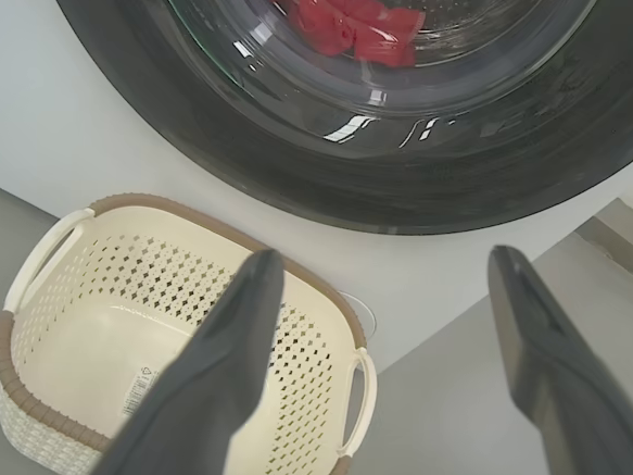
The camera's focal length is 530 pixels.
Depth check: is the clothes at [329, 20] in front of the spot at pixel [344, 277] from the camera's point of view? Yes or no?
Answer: Yes.
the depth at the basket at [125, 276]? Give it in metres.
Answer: The camera is 0.592 m from the basket at [125, 276].
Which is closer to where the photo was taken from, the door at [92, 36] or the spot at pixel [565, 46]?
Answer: That's the spot at pixel [565, 46].
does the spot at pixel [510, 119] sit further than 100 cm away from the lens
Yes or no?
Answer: No.
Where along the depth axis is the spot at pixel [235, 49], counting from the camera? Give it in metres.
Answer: Its depth is about 0.426 m.
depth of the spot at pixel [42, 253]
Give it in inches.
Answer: Looks like 16.4 in.
